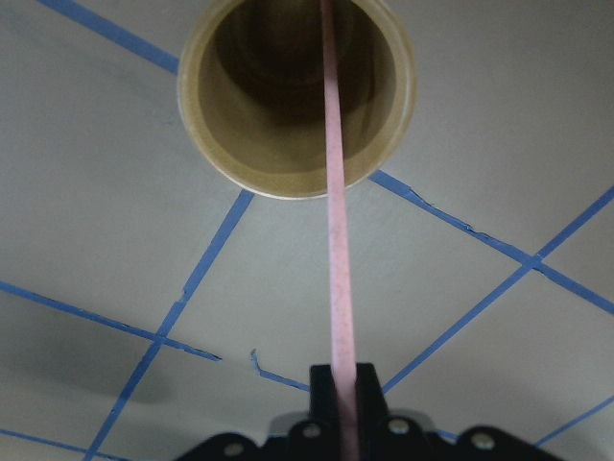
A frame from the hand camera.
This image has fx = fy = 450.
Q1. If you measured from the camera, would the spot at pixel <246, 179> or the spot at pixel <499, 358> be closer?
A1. the spot at pixel <246, 179>

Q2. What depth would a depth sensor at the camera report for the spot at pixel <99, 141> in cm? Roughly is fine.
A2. 30 cm

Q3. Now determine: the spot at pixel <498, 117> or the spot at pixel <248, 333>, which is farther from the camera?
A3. the spot at pixel <248, 333>

